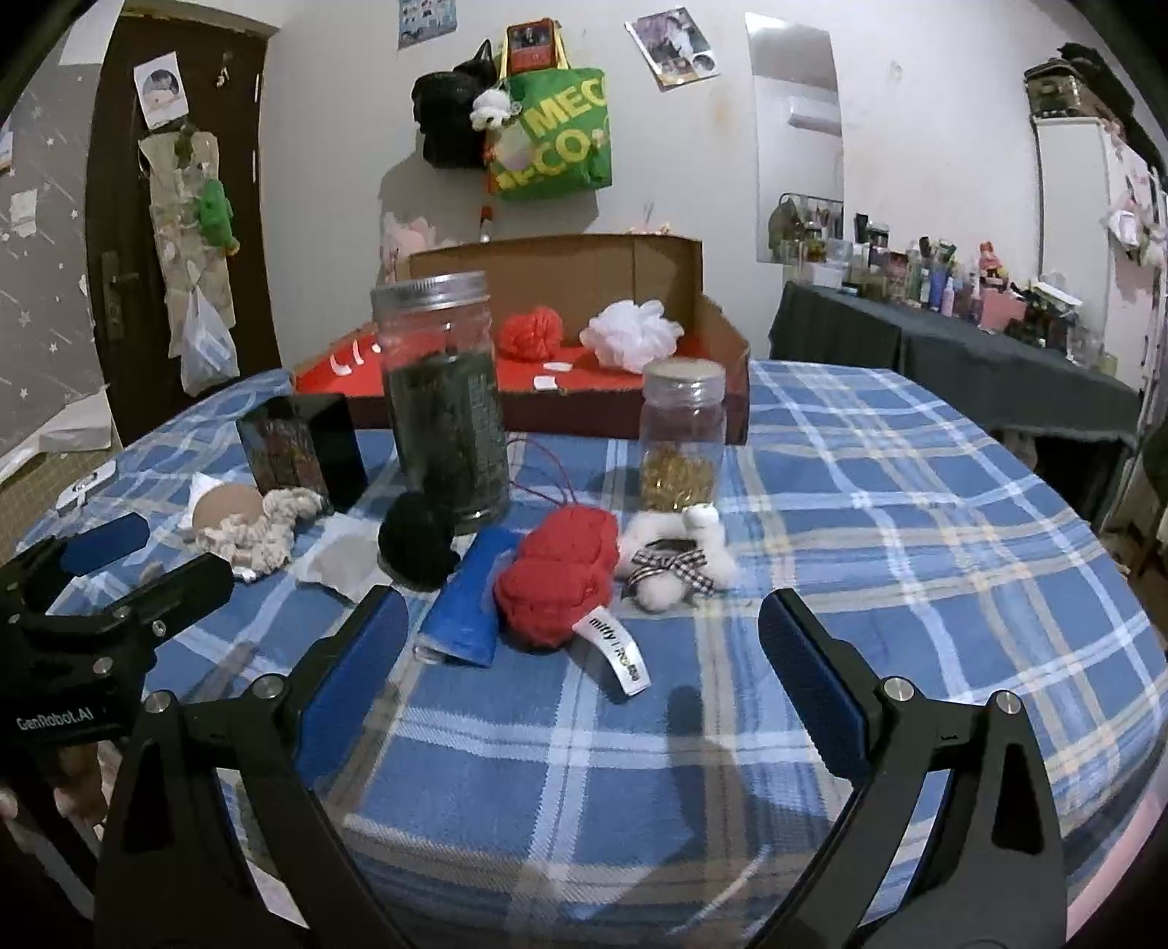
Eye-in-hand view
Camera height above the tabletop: 13.8 centimetres
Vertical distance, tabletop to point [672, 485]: 1.8 centimetres
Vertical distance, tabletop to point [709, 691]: 0.0 centimetres
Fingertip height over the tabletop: 4.4 centimetres
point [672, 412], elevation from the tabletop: 5.7 centimetres
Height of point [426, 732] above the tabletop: 0.0 centimetres
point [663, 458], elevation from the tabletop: 3.2 centimetres
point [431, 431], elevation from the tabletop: 5.7 centimetres
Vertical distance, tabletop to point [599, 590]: 1.9 centimetres
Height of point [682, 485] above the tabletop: 1.9 centimetres
